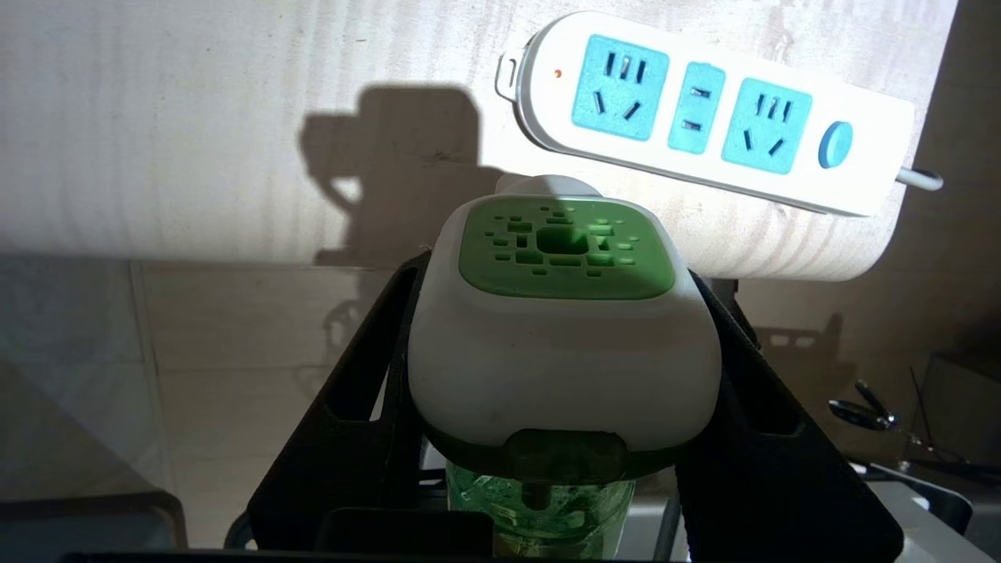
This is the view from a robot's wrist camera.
To pass between the power strip and the round blue button at <835, 143> without going around either, which side of the round blue button at <835, 143> should the fingers skim past, left or right?
left
After turning the image a quarter turn clockwise, would the power strip sit above or below the round blue button at <835, 143>?
above
